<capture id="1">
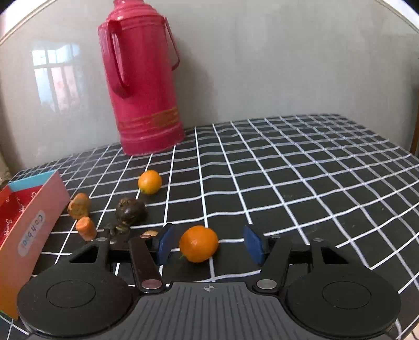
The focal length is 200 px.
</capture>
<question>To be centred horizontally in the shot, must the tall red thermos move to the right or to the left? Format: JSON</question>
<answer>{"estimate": "right"}</answer>
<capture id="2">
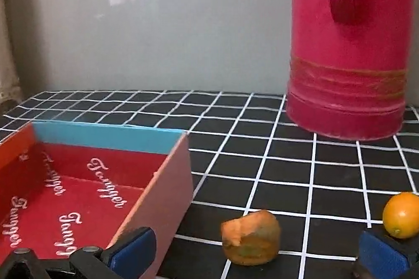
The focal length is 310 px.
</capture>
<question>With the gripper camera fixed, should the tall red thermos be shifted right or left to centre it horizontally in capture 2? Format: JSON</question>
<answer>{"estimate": "left"}</answer>
